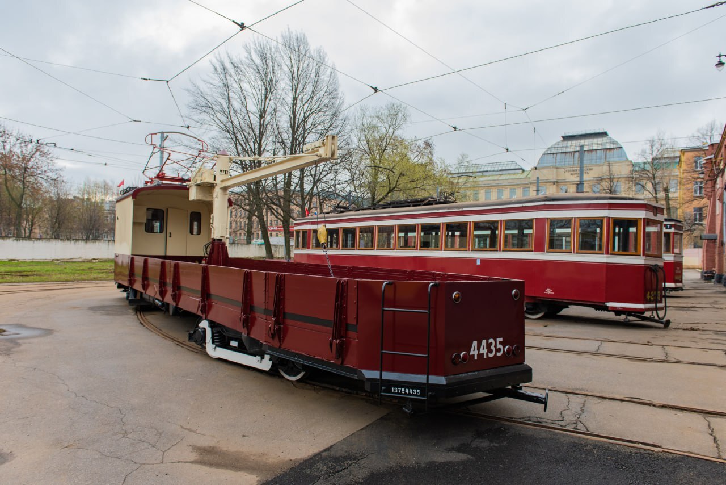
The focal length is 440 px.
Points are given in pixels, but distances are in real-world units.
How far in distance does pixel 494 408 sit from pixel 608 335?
6154mm

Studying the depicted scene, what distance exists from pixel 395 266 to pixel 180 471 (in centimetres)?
1202

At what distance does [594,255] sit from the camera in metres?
10.6

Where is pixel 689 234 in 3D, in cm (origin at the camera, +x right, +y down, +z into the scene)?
(3744, -94, 5000)

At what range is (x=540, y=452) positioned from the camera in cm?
381

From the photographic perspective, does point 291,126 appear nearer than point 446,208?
No

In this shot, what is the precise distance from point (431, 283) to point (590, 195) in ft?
29.0

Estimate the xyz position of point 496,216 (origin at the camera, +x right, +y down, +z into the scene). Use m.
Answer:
(3.75, -0.73, 12.30)

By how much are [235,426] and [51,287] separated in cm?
1782

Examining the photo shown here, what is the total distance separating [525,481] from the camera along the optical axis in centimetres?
332

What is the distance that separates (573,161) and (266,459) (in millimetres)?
60468

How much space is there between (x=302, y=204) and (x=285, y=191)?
1498 mm

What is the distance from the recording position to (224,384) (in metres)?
5.68

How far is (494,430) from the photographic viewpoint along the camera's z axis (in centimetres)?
431

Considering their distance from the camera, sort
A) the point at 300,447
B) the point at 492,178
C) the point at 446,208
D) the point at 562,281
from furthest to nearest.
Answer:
the point at 492,178 → the point at 446,208 → the point at 562,281 → the point at 300,447

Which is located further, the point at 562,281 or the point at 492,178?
the point at 492,178

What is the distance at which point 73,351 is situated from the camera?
7250 mm

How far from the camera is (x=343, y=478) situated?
336cm

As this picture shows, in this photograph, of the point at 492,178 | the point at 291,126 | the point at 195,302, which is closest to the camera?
the point at 195,302

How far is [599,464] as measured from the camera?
3619 millimetres

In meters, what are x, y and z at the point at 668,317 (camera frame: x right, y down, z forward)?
(8.86, 2.16, 12.62)

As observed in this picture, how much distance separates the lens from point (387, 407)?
495cm

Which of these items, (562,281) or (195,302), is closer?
(195,302)
